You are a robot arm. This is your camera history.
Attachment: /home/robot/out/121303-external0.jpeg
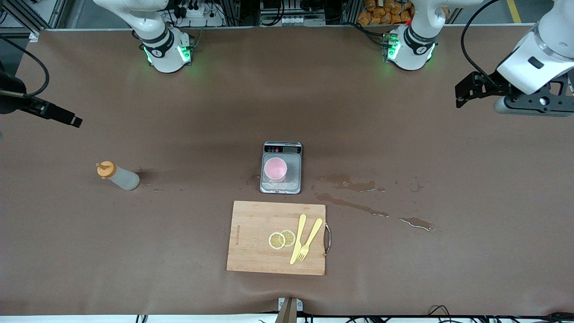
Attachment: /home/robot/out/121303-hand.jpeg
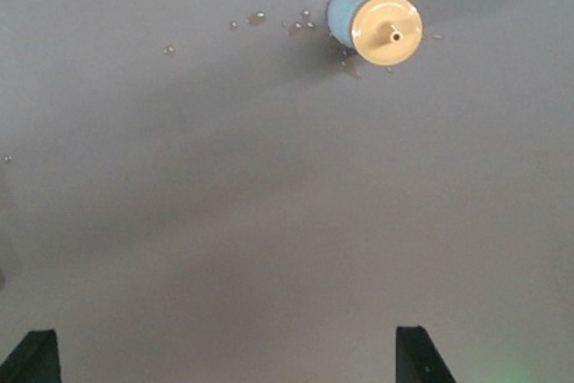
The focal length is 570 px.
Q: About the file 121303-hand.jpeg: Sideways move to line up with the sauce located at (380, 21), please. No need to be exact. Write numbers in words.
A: right: ten centimetres
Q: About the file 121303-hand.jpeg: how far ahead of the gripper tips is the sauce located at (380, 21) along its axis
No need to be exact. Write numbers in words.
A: twenty-eight centimetres
